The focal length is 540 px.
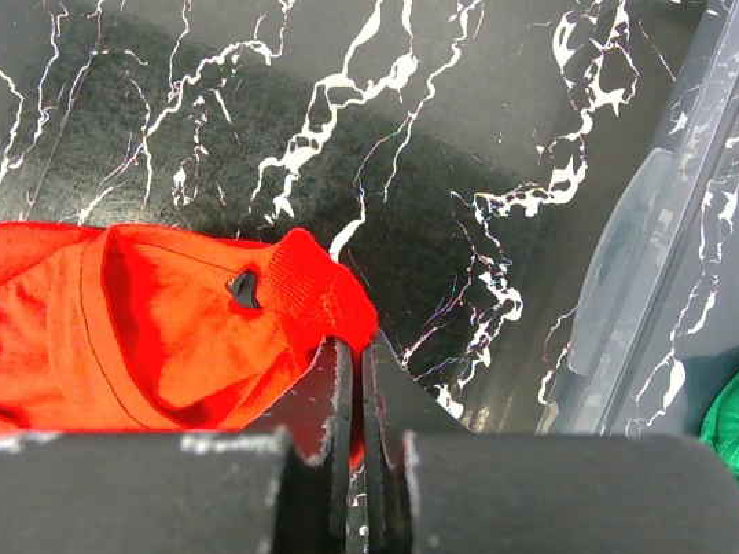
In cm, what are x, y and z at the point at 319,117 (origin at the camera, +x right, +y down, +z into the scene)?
(-2.7, -8.5, 28.5)

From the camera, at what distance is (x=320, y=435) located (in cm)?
7.8

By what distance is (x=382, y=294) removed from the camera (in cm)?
29.1

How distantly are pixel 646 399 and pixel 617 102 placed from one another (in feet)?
0.536

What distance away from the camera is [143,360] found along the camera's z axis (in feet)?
0.812

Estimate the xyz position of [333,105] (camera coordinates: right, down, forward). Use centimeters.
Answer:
(-1.9, -9.2, 28.5)

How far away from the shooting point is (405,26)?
0.284m

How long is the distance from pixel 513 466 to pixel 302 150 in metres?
0.269

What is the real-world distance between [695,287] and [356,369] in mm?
256

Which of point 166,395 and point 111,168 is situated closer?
point 166,395

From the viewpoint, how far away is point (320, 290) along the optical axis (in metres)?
0.145

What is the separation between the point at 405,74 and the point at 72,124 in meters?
0.180

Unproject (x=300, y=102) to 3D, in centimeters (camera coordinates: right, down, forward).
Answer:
(-3.7, -9.3, 28.5)

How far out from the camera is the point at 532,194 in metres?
0.291

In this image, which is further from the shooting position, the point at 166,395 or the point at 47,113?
the point at 47,113

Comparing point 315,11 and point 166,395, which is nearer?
point 166,395

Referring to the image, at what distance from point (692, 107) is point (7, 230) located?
0.366m

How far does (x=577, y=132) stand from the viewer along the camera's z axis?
0.951ft

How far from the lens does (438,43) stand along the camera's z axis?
11.24 inches

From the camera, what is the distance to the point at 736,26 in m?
0.281

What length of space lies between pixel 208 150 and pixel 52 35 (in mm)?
103
